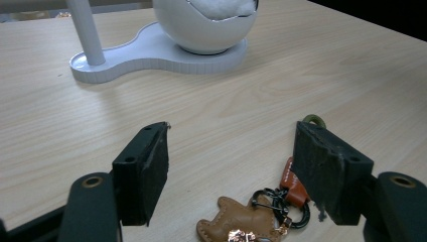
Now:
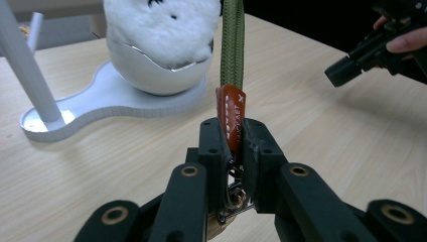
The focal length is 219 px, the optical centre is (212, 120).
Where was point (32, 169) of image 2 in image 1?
[75, 102]
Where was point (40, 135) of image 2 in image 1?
[85, 75]
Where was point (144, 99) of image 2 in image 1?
[183, 55]
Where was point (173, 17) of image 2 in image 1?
out of view
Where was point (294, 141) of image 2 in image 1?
[339, 110]
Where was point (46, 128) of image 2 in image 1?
[91, 69]
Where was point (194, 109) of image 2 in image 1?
[232, 71]
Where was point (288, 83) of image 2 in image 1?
[336, 58]
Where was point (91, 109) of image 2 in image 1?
[132, 58]
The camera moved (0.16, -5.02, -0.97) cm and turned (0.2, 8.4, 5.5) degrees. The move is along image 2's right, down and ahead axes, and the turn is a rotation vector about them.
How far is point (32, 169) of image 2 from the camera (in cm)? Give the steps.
Same point in image 1: (75, 102)
Lens distortion: small
Without the rotation = (75, 102) rotated by (-0.2, -8.4, -5.5) degrees = (24, 117)
Parallax in y = 117 - 169 = -52 px
Pixels from centre = 117 - 120 = -3 px
Depth = (focal length · move down - pixels from centre · move ahead) / parallax = (219 · (-5.02) - (-3) · (-0.97)) / (-52) = (-1099.38 - 2.91) / (-52) = -1102.29 / (-52) = 21.2 cm
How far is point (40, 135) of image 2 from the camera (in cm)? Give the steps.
Same point in image 1: (85, 75)
Lens distortion: small
Without the rotation = (85, 75) rotated by (-0.2, -8.4, -5.5) degrees = (34, 86)
Parallax in y = 86 - 135 = -49 px
Pixels from centre = 86 - 120 = -34 px
Depth = (focal length · move down - pixels from centre · move ahead) / parallax = (219 · (-5.02) - (-34) · (-0.97)) / (-49) = (-1099.38 - 32.98) / (-49) = -1132.36 / (-49) = 23.1 cm
